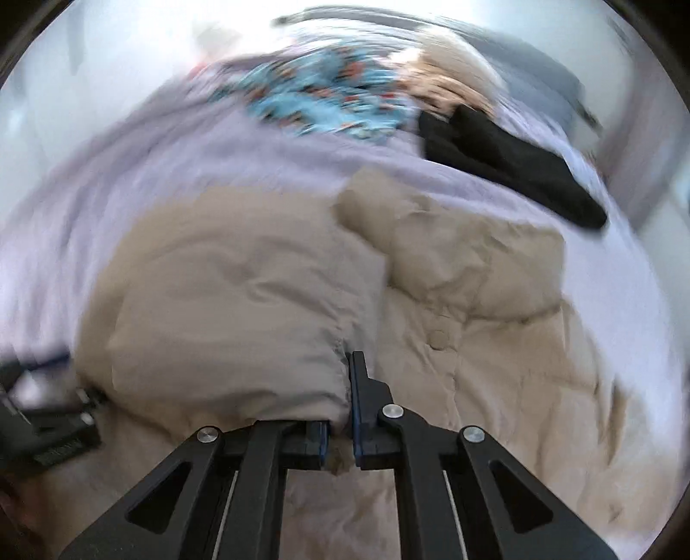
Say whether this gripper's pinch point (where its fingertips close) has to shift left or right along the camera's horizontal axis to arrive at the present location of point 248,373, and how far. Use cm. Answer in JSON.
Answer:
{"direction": "left", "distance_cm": 3.0}

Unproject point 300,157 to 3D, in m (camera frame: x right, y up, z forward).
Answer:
(-0.055, 0.188, 0.326)

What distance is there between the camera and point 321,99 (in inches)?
16.22

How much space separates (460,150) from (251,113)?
40.2cm

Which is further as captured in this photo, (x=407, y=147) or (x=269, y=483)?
(x=407, y=147)

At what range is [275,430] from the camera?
70mm

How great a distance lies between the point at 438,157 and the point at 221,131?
37.3cm

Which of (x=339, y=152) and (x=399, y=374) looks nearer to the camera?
(x=399, y=374)

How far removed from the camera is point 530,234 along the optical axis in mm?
191

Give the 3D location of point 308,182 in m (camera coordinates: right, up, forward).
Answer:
(-0.038, 0.135, 0.297)

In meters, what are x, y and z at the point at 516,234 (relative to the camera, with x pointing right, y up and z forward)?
(0.151, 0.053, 0.190)

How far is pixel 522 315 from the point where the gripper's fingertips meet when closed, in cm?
15.0

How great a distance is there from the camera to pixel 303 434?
7.4cm

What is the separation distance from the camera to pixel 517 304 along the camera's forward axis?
6.88 inches

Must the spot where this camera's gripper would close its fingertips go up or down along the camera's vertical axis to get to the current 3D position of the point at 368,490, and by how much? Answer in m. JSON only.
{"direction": "down", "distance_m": 0.072}

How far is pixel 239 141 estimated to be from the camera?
34.0 centimetres

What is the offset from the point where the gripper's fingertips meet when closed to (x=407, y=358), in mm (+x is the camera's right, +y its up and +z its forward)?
(39, -1, 25)

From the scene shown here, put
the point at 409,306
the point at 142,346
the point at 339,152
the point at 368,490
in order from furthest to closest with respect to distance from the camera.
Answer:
the point at 339,152
the point at 409,306
the point at 368,490
the point at 142,346

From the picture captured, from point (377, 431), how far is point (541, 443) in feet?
0.45

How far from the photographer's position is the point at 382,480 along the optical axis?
0.404 feet

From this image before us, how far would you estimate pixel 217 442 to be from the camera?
63mm

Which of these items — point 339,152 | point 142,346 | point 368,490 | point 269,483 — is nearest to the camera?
point 269,483

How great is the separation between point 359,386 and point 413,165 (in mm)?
366

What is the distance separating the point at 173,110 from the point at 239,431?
0.70 metres

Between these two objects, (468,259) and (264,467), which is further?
(468,259)

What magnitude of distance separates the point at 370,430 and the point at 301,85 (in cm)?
58.9

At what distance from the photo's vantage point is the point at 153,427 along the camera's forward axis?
0.12 meters
